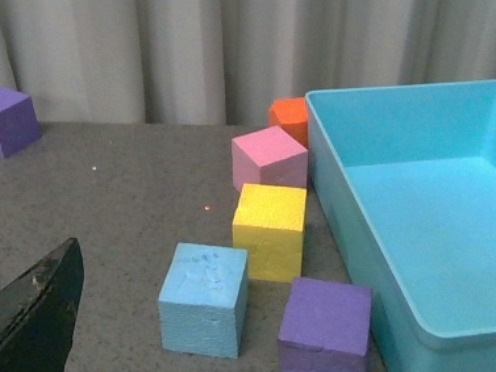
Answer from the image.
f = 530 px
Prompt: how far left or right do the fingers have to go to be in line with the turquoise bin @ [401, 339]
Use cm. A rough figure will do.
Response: right: 9

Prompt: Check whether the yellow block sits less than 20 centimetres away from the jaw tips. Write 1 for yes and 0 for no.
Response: 0

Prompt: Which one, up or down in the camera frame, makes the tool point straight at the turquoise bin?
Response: down

